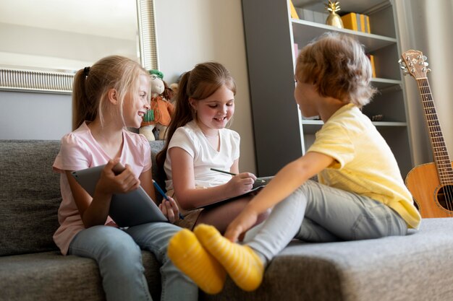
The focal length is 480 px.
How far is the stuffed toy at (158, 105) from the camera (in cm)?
218.4
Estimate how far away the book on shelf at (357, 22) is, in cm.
288.1
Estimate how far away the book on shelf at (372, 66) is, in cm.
295.1
